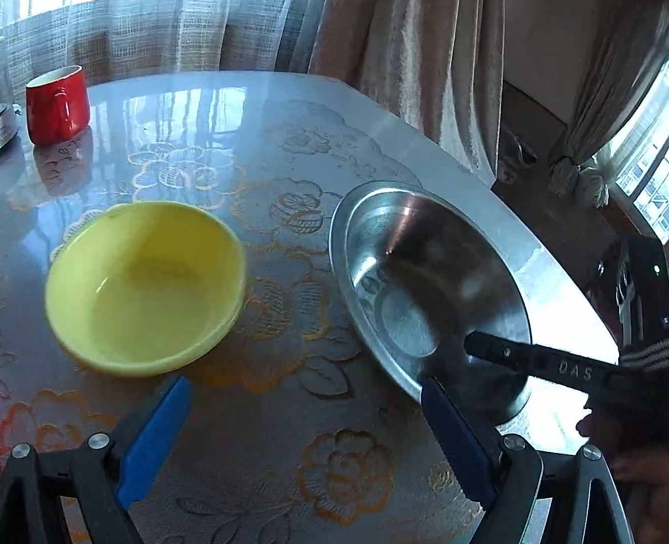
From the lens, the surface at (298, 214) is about 26.9cm away.
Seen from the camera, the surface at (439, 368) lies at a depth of 20.5cm.
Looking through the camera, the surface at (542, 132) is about 156.8cm away.
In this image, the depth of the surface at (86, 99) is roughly 24.4cm.
